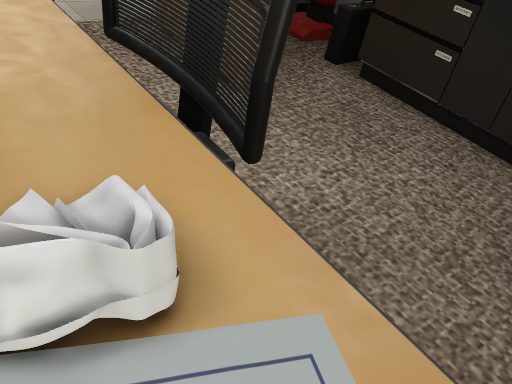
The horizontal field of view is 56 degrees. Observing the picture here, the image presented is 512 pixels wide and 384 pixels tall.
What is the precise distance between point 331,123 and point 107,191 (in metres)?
1.935

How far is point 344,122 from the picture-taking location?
2.156 metres

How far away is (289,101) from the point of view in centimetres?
222.8

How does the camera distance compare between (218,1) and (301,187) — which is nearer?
(218,1)

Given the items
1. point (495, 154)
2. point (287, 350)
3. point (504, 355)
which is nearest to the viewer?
point (287, 350)

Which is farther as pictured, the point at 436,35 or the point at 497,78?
the point at 436,35

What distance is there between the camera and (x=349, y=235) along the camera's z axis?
1503mm

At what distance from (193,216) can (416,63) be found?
88.62 inches

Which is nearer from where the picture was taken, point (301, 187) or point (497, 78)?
point (301, 187)

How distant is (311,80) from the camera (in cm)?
248.9

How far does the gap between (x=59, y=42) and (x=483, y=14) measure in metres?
2.002

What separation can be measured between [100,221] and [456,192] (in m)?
1.806

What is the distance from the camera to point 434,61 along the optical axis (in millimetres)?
2221

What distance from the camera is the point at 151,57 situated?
31.02 inches

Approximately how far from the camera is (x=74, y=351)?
0.676ft

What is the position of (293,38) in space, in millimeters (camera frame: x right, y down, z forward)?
(236, -964, 2998)

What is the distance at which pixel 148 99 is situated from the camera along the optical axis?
0.406 metres

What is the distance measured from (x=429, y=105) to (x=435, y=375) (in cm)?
233.4

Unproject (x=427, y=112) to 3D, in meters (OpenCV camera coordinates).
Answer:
(0.859, -0.398, 2.389)

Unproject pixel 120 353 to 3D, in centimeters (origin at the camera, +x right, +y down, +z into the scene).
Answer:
(-6.0, 7.1, 21.0)

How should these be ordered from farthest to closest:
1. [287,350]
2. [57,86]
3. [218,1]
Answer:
1. [218,1]
2. [57,86]
3. [287,350]

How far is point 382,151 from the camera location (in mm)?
1998

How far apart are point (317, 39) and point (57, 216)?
2.994 m
